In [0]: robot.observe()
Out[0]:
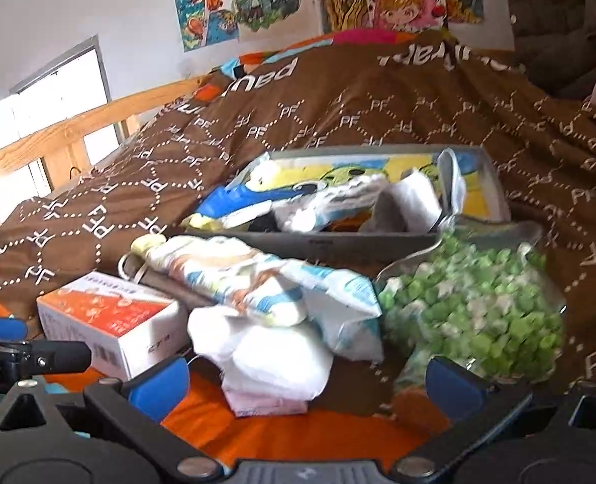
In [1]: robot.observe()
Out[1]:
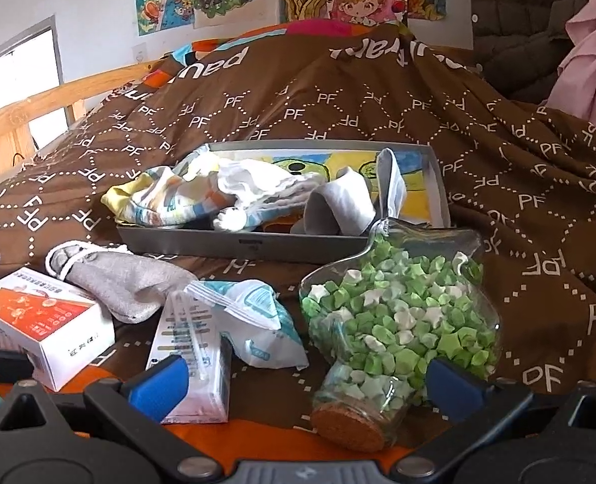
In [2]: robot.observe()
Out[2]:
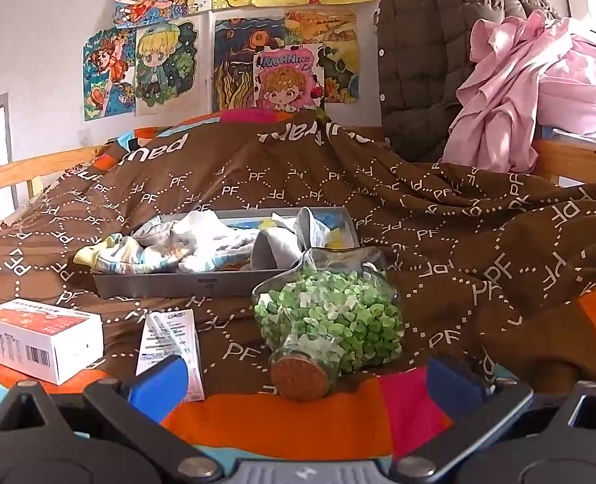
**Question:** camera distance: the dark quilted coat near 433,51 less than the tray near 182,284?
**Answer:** no

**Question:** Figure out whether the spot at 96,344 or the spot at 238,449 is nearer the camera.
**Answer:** the spot at 238,449

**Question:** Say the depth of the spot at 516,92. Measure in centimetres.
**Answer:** 52.3 centimeters

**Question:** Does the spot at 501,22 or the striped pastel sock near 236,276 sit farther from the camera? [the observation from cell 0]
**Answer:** the spot at 501,22

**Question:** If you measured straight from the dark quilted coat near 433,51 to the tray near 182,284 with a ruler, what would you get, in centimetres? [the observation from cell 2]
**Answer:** 80.7 centimeters

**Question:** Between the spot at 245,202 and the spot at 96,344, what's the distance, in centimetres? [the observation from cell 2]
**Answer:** 46.7 centimeters

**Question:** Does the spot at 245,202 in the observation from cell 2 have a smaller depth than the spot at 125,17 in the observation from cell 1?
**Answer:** yes

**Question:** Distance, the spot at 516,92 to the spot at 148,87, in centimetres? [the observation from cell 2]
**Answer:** 124.5 centimeters

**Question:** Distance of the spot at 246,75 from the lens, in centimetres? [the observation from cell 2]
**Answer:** 124.7 centimeters

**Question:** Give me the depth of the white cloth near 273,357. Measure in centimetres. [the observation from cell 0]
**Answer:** 22.5 centimeters

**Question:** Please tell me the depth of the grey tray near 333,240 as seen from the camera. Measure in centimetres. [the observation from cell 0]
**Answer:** 35.5 centimeters

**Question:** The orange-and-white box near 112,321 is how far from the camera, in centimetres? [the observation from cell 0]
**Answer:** 25.0 centimeters

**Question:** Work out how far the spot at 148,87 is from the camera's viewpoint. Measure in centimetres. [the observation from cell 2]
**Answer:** 126.4 centimeters

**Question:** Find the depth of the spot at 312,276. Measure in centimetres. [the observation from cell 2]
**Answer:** 36.8 centimeters

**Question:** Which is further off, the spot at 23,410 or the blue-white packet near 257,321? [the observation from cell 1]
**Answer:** the blue-white packet near 257,321

